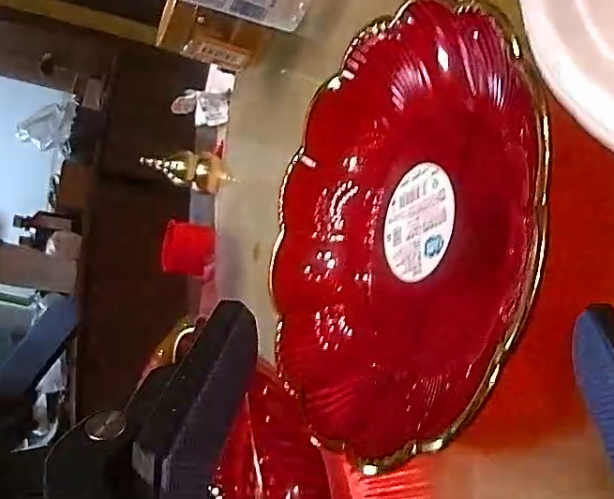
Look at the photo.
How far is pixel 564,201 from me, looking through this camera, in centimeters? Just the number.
18.2
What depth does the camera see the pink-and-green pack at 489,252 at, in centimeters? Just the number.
No pink-and-green pack in view.
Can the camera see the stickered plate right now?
Yes.
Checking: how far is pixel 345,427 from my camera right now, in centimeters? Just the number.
19.3
